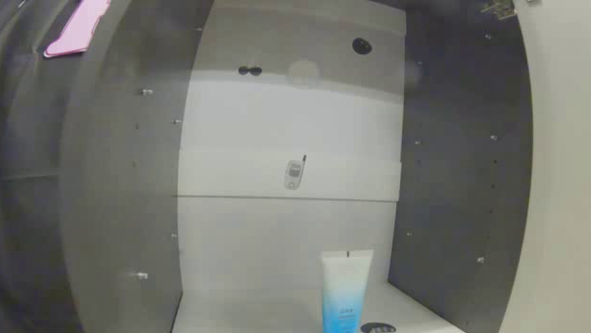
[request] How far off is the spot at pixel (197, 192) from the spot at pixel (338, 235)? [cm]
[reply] 25.5 centimeters
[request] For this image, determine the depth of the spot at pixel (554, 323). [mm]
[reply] 169 millimeters
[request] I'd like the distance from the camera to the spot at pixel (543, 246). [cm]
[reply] 21.2 centimeters
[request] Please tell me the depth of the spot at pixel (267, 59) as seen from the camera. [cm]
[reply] 51.2 centimeters
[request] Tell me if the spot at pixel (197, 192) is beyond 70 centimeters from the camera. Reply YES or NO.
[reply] NO
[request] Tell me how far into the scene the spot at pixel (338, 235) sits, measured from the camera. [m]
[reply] 0.514 meters
